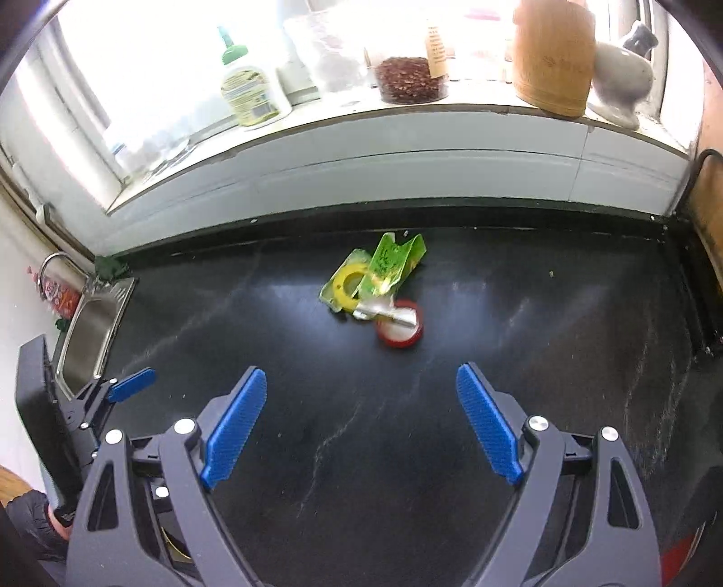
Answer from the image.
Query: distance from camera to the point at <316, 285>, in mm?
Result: Its depth is about 368 millimeters.
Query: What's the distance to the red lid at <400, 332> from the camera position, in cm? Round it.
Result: Roughly 29 centimeters.
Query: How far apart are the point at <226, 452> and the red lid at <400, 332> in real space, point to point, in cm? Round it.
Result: That's roughly 23 centimeters.
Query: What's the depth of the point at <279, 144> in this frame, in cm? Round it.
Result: About 29 centimeters from the camera.
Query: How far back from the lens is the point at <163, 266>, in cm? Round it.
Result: Approximately 50 centimeters.
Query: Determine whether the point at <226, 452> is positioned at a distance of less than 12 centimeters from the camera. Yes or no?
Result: Yes.
